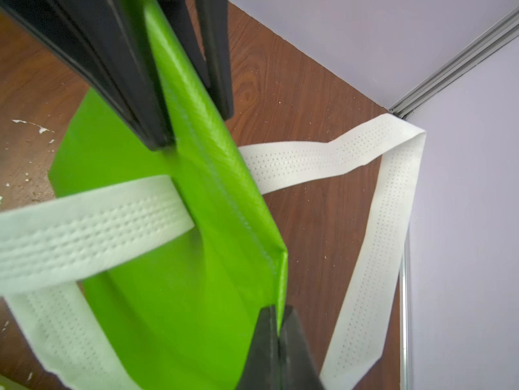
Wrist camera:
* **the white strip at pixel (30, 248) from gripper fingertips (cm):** 8.4
